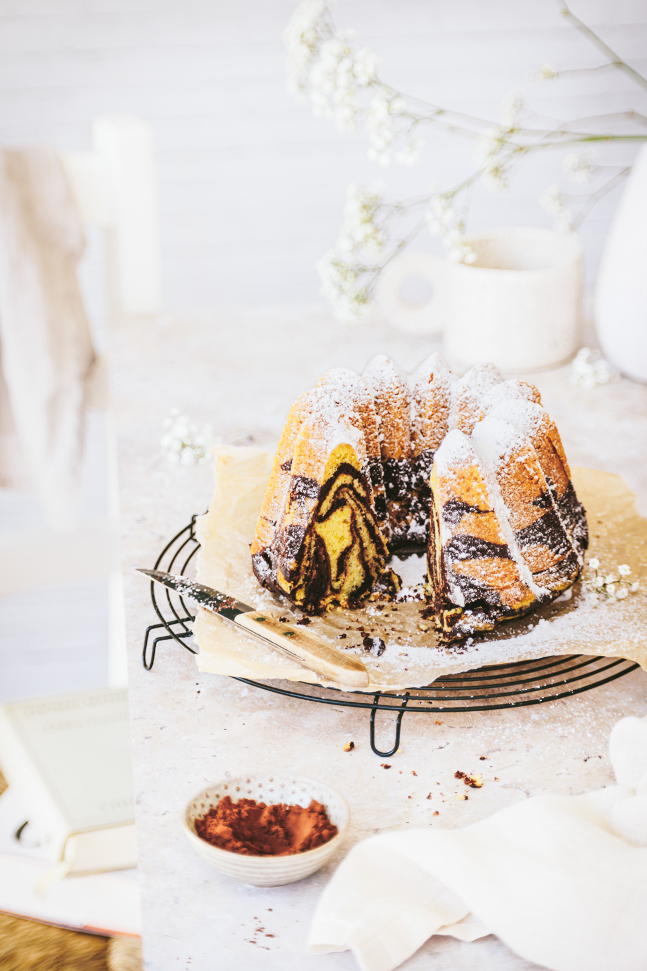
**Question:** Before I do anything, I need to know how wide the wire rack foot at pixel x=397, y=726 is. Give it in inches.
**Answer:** 0.7 inches

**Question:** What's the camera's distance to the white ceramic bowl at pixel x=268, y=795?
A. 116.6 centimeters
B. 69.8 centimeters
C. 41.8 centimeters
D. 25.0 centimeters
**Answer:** B

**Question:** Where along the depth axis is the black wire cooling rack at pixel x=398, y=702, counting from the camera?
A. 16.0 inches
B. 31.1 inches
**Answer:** B

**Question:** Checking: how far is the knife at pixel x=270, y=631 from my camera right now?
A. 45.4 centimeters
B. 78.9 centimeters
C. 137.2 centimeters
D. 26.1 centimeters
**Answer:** B

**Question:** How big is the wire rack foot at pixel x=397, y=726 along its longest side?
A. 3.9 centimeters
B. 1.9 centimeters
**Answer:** A

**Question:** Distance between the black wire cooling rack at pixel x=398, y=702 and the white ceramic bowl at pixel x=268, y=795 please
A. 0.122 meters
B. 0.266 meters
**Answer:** A

